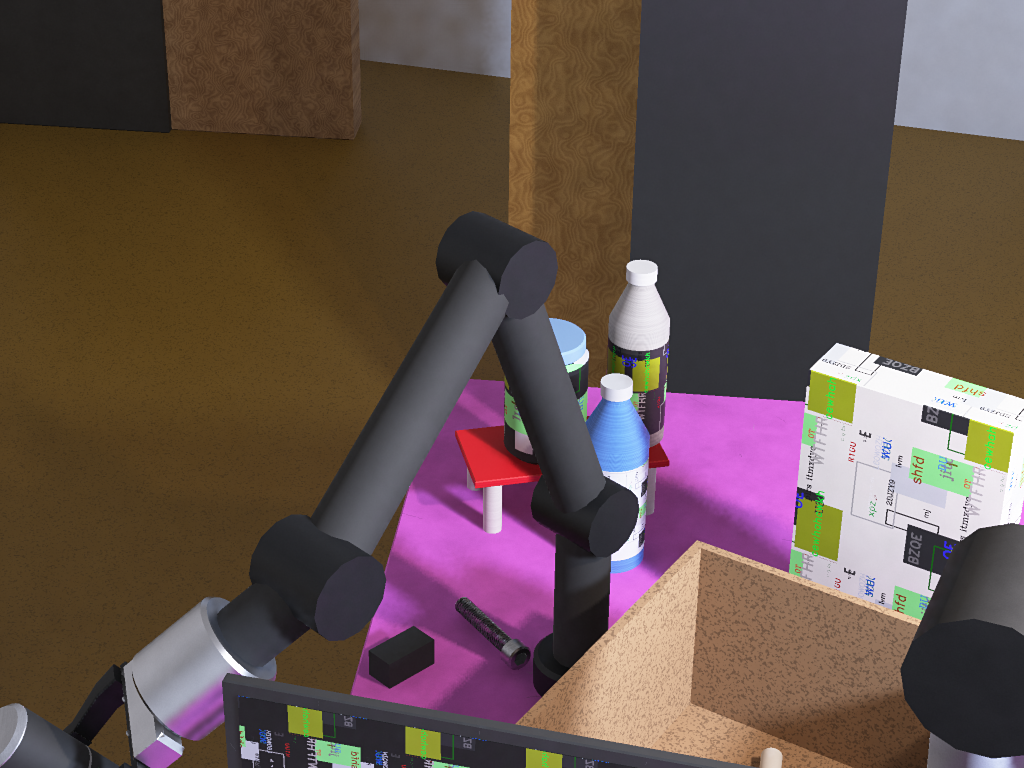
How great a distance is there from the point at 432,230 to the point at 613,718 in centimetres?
276.1

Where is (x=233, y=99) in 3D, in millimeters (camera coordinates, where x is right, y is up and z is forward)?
(-621, 635, 4806)

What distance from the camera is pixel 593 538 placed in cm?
180.0

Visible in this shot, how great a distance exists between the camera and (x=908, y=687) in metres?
1.30

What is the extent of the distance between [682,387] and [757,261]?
8.77 inches

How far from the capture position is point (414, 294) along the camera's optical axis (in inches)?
165.64

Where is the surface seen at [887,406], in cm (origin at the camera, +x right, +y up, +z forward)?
(31.0, -1.9, 177.8)

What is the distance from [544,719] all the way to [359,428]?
2164 millimetres

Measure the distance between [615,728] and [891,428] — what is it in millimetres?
337

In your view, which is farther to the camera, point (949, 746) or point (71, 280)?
point (71, 280)

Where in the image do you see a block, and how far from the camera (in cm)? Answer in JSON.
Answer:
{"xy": [401, 657], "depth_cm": 191.7}

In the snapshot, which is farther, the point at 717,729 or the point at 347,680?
the point at 347,680

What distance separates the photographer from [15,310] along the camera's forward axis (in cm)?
413.1

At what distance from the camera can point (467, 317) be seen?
1568 millimetres

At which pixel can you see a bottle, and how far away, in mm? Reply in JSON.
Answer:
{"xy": [641, 344], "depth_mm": 2090}

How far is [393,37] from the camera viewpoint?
5.18m

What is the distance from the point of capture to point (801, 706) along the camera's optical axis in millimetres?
1836

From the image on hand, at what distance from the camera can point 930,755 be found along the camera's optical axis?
4.466 feet

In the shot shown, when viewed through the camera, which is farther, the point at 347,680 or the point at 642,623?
the point at 347,680
